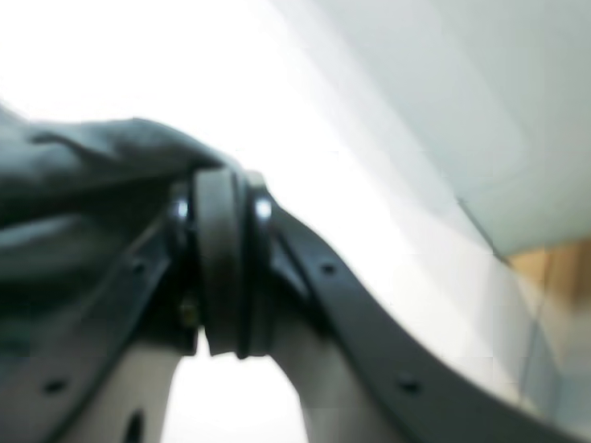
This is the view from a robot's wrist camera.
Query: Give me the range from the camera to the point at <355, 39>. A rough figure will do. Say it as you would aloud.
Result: fifty-two centimetres
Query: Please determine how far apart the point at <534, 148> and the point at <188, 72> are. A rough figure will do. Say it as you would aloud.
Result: thirty-eight centimetres
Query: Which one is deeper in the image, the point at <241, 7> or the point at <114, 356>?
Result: the point at <241, 7>
